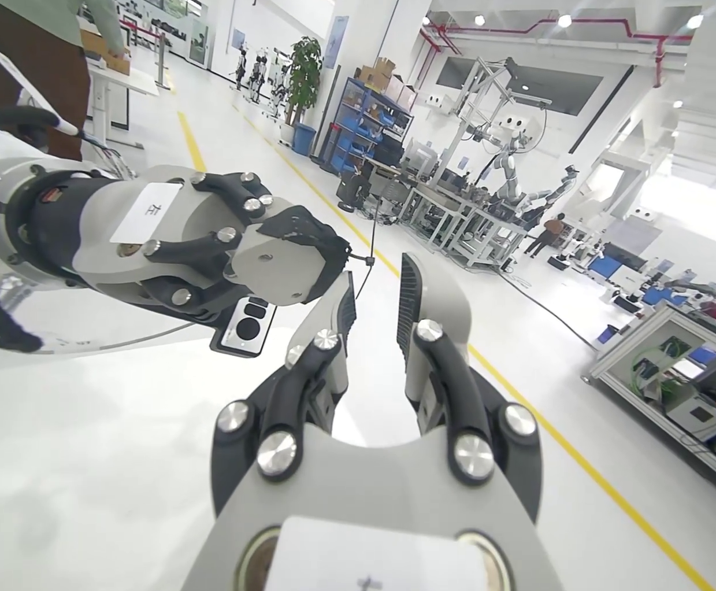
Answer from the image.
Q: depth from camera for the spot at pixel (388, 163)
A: 428.5 centimetres
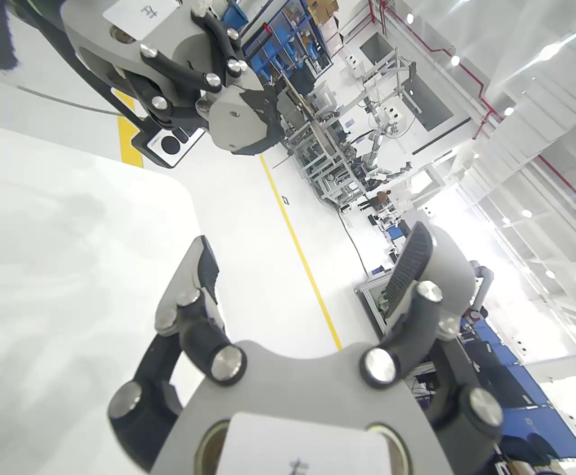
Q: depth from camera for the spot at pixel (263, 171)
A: 261.3 centimetres
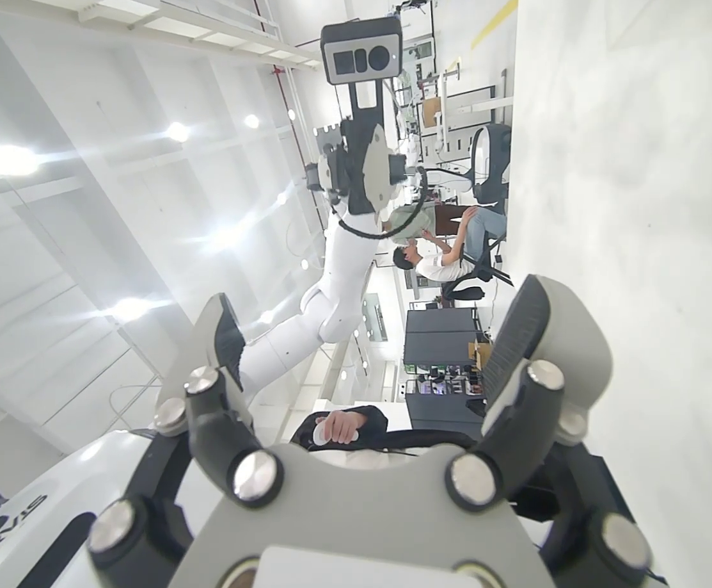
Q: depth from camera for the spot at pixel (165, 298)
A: 429.3 centimetres
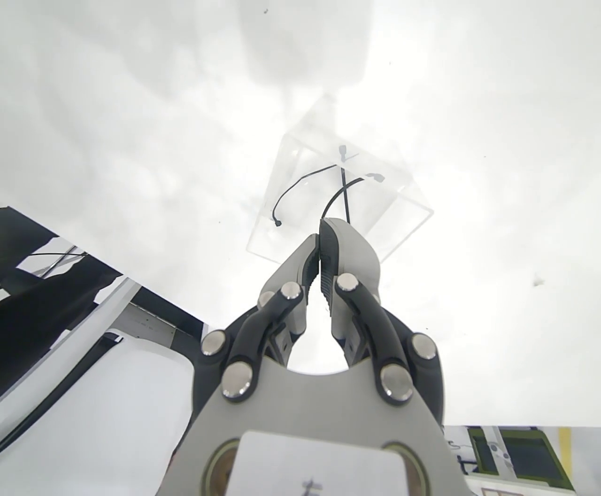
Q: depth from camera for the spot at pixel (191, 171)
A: 17.1 centimetres
